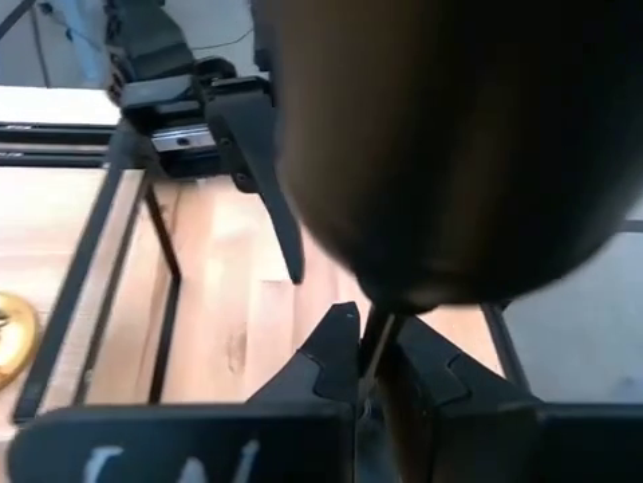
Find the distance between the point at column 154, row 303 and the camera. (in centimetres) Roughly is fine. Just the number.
42

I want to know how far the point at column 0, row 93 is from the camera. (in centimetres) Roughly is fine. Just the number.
62

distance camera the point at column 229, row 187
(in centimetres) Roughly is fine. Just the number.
54

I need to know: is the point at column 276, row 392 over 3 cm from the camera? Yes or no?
Yes

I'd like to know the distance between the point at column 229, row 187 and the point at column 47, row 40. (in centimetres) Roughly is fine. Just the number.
253

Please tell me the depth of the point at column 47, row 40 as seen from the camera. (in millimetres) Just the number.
2390

